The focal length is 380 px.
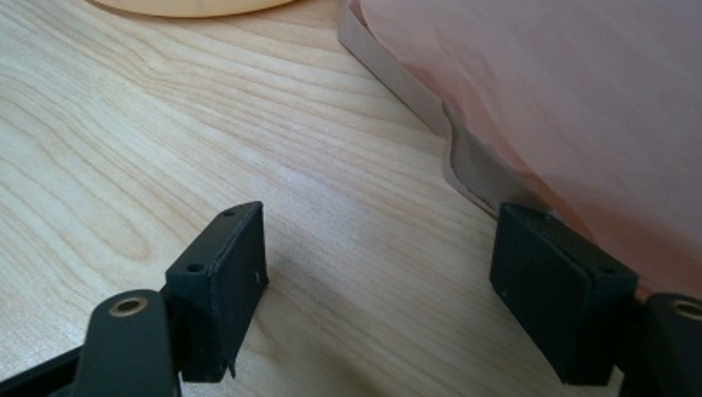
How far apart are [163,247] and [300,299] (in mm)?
45

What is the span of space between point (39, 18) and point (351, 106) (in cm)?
14.9

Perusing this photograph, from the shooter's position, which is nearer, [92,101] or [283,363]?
[283,363]

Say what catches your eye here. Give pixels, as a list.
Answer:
- pink bag (569, 99)

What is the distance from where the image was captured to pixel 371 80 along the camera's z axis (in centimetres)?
14.8

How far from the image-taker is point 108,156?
0.128 meters

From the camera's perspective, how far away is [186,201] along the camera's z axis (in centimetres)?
11.9

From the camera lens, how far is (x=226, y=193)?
0.121 m

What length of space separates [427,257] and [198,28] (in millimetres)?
138

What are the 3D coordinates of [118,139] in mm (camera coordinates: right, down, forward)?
(-83, -21, 132)

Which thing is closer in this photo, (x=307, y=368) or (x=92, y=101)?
(x=307, y=368)

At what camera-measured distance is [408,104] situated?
140 millimetres

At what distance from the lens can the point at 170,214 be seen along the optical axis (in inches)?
4.62

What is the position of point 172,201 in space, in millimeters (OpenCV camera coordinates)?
(-57, 1, 119)

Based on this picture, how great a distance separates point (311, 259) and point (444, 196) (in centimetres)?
4.7

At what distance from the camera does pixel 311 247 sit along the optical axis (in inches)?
4.41

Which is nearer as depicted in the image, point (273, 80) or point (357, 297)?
point (357, 297)

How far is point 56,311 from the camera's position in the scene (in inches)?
3.99
